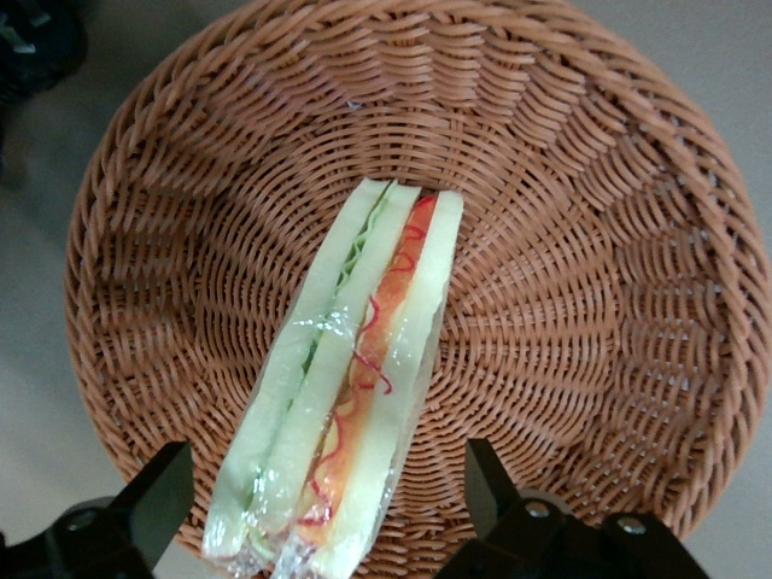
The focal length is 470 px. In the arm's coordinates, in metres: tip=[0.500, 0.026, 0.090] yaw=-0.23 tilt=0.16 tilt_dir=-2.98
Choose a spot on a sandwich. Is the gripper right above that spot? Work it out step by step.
Sandwich: at (362, 362)
Spot straight below the gripper: (354, 445)
Error right in the image ~ 0.002 m
Error up in the image ~ 0.029 m
Image right, in the arm's axes = (cos(yaw), sin(yaw)) = (cos(-0.23), sin(-0.23)) = (0.974, -0.228)
Image up, in the arm's axes = (-sin(yaw), cos(yaw)) = (0.228, 0.974)
Move = error right * image right + error up * image up = 0.002 * (0.974, -0.228) + 0.029 * (0.228, 0.974) = (0.009, 0.028) m
New position = tip + move = (0.500, 0.026) + (0.009, 0.028) = (0.509, 0.054) m
Distance to move = sqrt(0.009**2 + 0.028**2) = 0.029 m
Lined up (within 0.02 m)? 0.029 >= 0.02, so no
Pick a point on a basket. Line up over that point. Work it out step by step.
Basket: at (580, 241)
Spot straight below the gripper: (354, 445)
Error right in the image ~ 0.089 m
Error up in the image ~ 0.064 m
Image right, in the arm's axes = (cos(yaw), sin(yaw)) = (cos(-0.23), sin(-0.23)) = (0.974, -0.228)
Image up, in the arm's axes = (-sin(yaw), cos(yaw)) = (0.228, 0.974)
Move = error right * image right + error up * image up = 0.089 * (0.974, -0.228) + 0.064 * (0.228, 0.974) = (0.101, 0.042) m
New position = tip + move = (0.500, 0.026) + (0.101, 0.042) = (0.601, 0.068) m
Distance to move = sqrt(0.101**2 + 0.042**2) = 0.109 m
Lined up to begin with (within 0.02 m)? 0.109 >= 0.02, so no
